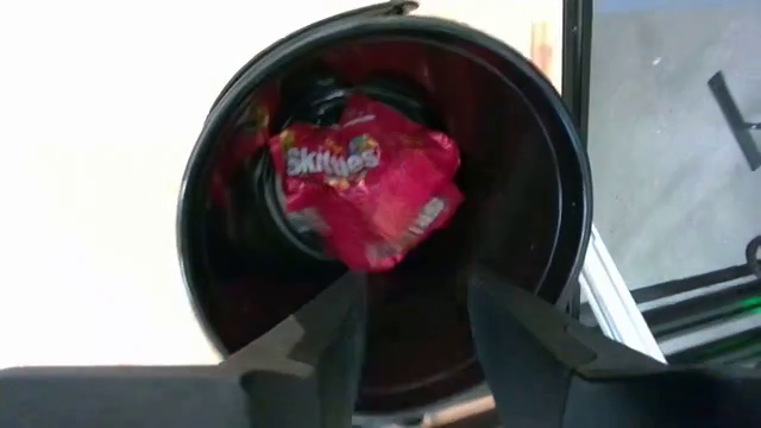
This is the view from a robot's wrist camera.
Query: How would the fingertips need to move, in centimeters along the camera axes x right, y down, z forward, to reach the bright red squarish candy packet? Give x, y, z.
Result: (-2.0, -4.5, 9.3)
